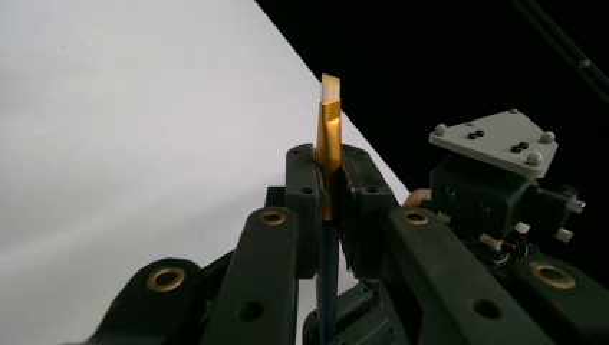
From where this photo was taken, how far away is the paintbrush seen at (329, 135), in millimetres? 96 mm
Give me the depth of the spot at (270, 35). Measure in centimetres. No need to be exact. 48 cm
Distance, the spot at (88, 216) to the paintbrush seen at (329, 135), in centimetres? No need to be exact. 14 cm
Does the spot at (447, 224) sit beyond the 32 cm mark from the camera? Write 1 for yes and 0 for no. 0
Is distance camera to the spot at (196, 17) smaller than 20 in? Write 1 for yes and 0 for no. 1
